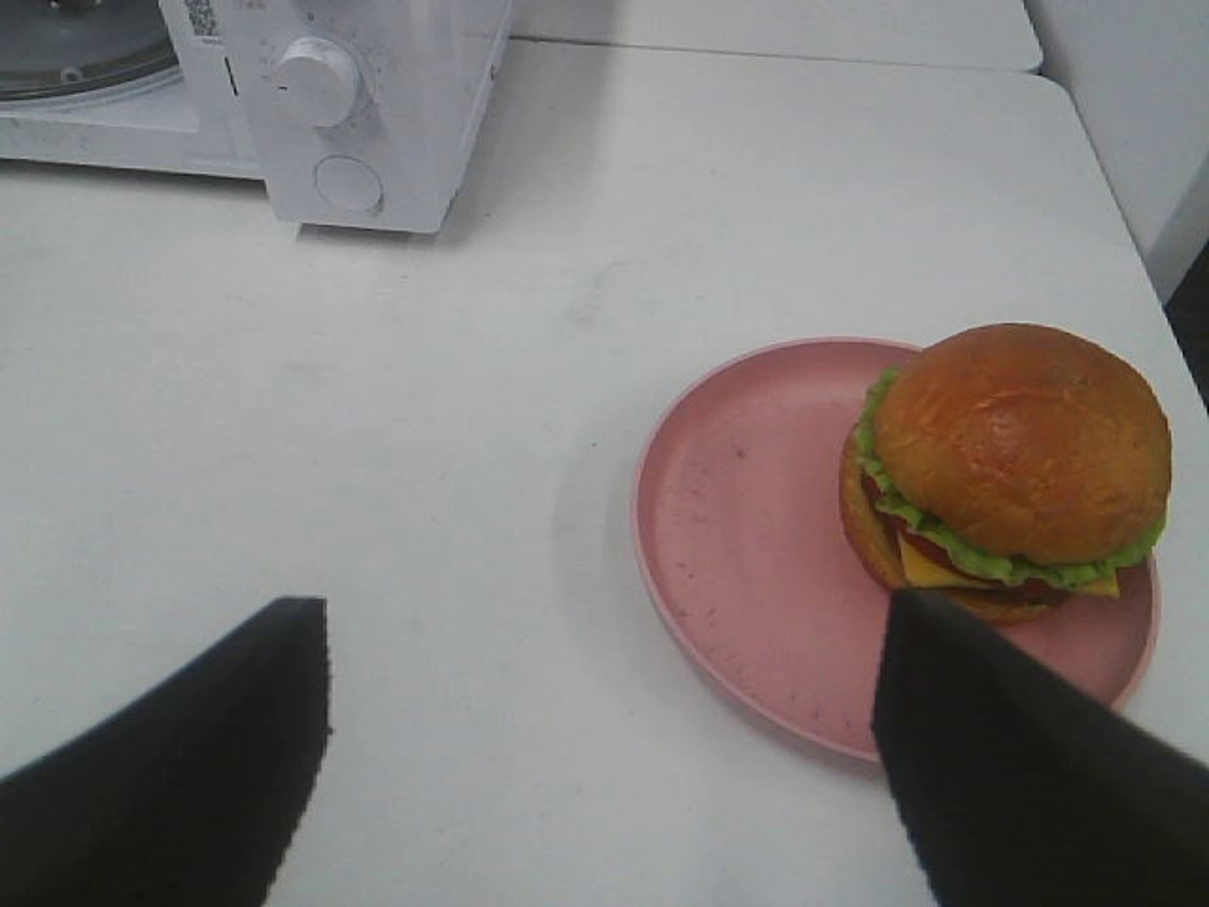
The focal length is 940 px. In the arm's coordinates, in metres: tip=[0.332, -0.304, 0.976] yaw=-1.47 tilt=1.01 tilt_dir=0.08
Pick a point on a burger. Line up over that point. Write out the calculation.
Burger: pixel (1004, 473)
Going straight down, the gripper lands: below the picture
Offset right in the picture ≈ 0.154 m
Offset up in the picture ≈ 0.140 m
Picture right, in the arm's axes = (cos(yaw), sin(yaw)) = (cos(-1.47), sin(-1.47)) = (0.101, -0.995)
Picture up, in the arm's axes = (-sin(yaw), cos(yaw)) = (0.995, 0.101)
Move = offset right × picture right + offset up × picture up = 0.154 × (0.101, -0.995) + 0.140 × (0.995, 0.101) = (0.155, -0.139) m
Goal = tip + move = (0.332, -0.304) + (0.155, -0.139) = (0.487, -0.443) m
Distance to move = √(0.155² + (-0.139)²) = 0.208 m
Lined up already (within 0.02 m)? 0.208 ≥ 0.02, so no
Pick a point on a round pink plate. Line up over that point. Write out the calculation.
Round pink plate: pixel (756, 548)
Going straight down, the gripper lands: below the picture
Offset right in the picture ≈ 0.080 m
Offset up in the picture ≈ 0.153 m
Picture right, in the arm's axes = (cos(yaw), sin(yaw)) = (cos(-1.47), sin(-1.47)) = (0.101, -0.995)
Picture up, in the arm's axes = (-sin(yaw), cos(yaw)) = (0.995, 0.101)
Move = offset right × picture right + offset up × picture up = 0.080 × (0.101, -0.995) + 0.153 × (0.995, 0.101) = (0.160, -0.064) m
Goal = tip + move = (0.332, -0.304) + (0.160, -0.064) = (0.492, -0.368) m
Distance to move = √(0.160² + (-0.064)²) = 0.172 m
Lined up already (within 0.02 m)? 0.172 ≥ 0.02, so no
